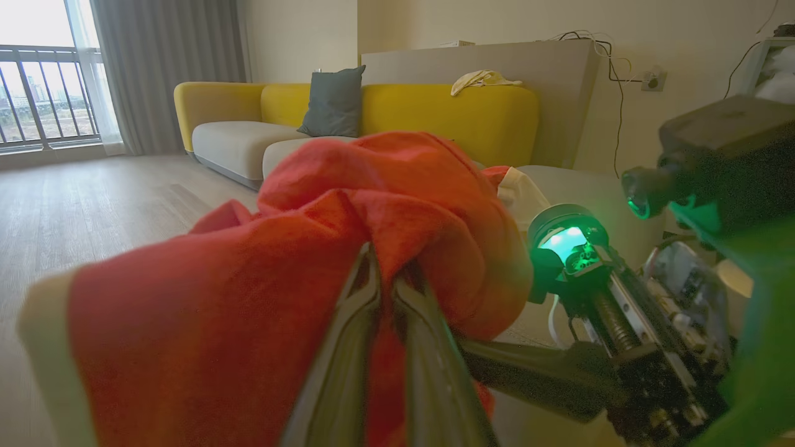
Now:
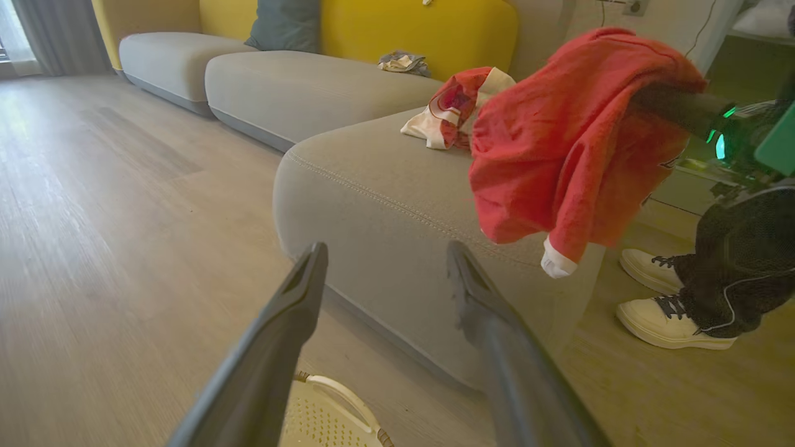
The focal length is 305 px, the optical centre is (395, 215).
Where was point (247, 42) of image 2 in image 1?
[299, 129]
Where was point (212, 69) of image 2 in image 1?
[269, 154]
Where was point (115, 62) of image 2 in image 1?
[188, 145]
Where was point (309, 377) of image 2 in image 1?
out of view
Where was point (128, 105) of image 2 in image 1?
[196, 182]
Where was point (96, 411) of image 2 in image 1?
out of view
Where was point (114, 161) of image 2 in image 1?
[181, 232]
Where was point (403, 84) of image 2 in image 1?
hidden
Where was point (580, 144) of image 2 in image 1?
moved
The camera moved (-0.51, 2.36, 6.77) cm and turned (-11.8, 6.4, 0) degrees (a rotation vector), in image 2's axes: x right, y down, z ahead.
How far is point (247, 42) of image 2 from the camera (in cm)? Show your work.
Match in image 1: (299, 129)
Lens distortion: small
With the camera's turn undone = (299, 129) rotated by (11.8, -6.4, 0) degrees = (249, 50)
Parallax in y = 50 − 42 = 8 px, too small to triangulate
Depth ≈ 168.7 cm
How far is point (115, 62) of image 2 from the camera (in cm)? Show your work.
Match in image 1: (188, 145)
Lens distortion: too large to triangulate
Depth ≈ 202.7 cm
